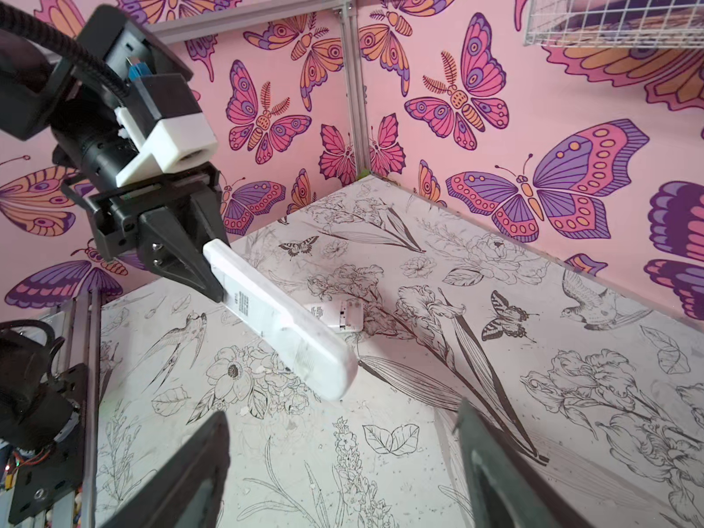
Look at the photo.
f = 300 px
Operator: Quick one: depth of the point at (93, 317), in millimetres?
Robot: 573 millimetres.
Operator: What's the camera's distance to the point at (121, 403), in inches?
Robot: 17 inches.
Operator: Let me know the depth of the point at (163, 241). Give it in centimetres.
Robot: 22 centimetres.
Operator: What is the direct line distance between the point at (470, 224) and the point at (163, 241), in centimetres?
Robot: 56 centimetres.
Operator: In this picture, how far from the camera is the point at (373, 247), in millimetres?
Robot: 613 millimetres.
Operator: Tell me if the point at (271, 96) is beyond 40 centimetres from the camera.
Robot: Yes.
